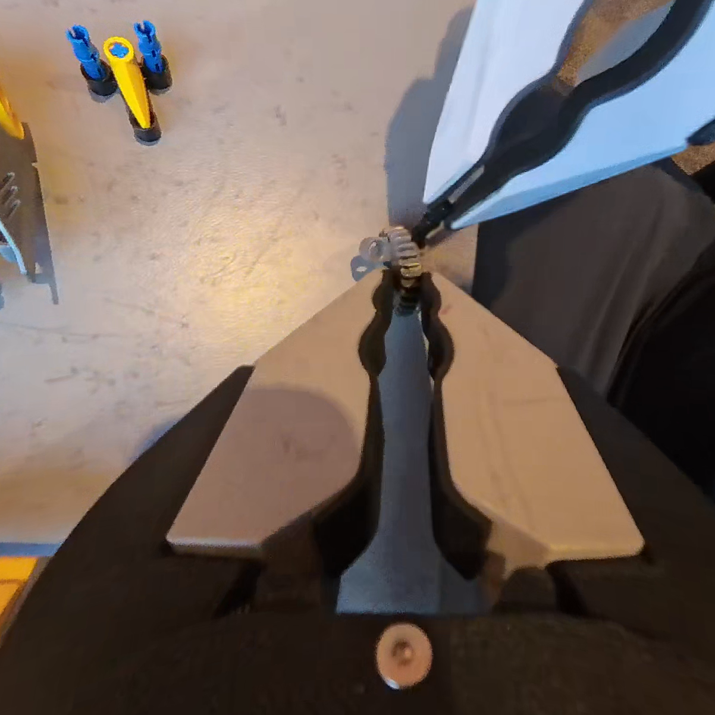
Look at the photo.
Would you say the point at (151, 215) or the point at (632, 517) is farther from the camera? Reply in plain English.

The point at (151, 215), I'd say.

the depth at the point at (2, 531)? Roughly is fine. Reply in plain English.

That's 0.14 m.

Looking at this photo, what's the depth of the point at (448, 104)? Roughly is fine. Reply in plain English.

Looks like 0.11 m.

Could you estimate how far the point at (404, 118) is from the camera? Roughly is fine. Reply in plain English.

It's 0.17 m away.

Tell me the distance from the viewpoint to the point at (138, 276). Roughly is fine. Reply in plain English.

0.15 m, roughly.

distance from the point at (151, 215) to the point at (404, 118)? Roughly is fine. Reply in plain English.

Roughly 0.09 m in a straight line.

